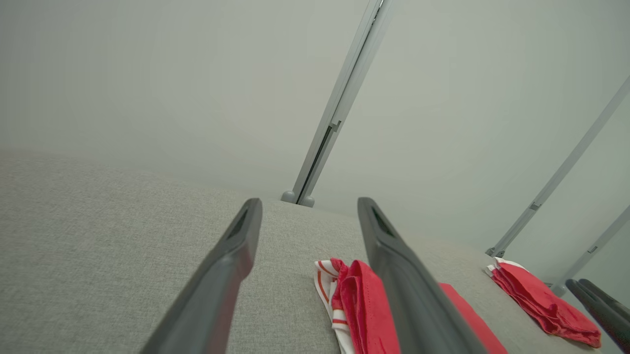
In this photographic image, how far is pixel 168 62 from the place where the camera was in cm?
55.5

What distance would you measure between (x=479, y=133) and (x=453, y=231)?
1.457 feet

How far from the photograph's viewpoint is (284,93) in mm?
645

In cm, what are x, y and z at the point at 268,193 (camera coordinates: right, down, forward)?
(-15.0, 1.6, 78.0)

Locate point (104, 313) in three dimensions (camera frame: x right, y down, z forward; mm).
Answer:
(-156, 92, 171)

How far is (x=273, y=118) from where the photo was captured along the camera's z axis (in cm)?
67.1

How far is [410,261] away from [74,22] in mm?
774

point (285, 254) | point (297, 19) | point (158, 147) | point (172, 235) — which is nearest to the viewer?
point (172, 235)

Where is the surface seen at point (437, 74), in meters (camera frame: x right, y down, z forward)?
(0.360, -0.337, 0.703)

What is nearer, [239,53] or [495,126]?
[239,53]

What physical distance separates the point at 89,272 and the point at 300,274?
0.194m

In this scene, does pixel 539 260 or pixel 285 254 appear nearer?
pixel 285 254

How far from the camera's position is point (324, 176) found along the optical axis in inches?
31.24

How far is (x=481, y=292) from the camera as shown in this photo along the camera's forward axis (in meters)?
0.406

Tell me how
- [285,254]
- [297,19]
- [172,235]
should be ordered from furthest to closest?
[297,19] → [285,254] → [172,235]

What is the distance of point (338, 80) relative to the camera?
0.659 m

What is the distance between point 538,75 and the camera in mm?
770

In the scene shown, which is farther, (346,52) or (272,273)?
(346,52)

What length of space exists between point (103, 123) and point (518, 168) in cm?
140.3

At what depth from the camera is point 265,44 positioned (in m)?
0.580

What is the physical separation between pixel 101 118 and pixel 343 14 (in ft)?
2.135

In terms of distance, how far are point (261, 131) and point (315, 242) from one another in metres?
0.435

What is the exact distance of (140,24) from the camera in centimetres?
50.8
